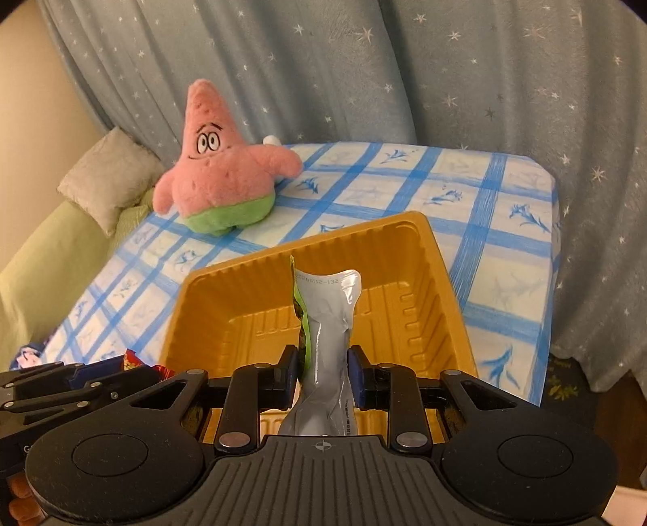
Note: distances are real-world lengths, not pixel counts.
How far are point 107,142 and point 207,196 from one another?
3.988 feet

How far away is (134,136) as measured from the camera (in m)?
1.132

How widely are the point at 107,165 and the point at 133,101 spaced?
316mm

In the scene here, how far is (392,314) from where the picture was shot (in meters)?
0.285

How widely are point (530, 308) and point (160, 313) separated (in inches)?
18.82

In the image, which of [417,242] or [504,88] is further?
[504,88]

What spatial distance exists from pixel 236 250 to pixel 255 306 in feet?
0.453

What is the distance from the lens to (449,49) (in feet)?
1.256

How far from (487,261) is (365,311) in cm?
14.4

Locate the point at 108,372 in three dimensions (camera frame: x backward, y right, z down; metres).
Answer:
(-0.171, -0.154, 0.067)

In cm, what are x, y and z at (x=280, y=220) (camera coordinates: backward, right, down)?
(-46.1, -6.5, -9.2)

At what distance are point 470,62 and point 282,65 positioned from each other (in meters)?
0.428

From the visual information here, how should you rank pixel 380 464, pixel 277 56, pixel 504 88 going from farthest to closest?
pixel 277 56 > pixel 504 88 > pixel 380 464

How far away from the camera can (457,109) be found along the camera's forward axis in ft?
1.541

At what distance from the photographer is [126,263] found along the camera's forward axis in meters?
0.558

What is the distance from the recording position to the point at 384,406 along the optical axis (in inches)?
3.72

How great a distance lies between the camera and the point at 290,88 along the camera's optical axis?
0.633m

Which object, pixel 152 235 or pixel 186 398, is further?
pixel 152 235

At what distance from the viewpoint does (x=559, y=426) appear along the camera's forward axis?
0.050 m

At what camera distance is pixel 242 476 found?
0.046m

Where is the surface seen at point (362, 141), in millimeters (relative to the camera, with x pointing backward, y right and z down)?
(-571, 82, -284)

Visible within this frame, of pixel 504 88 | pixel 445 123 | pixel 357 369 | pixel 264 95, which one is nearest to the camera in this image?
pixel 357 369
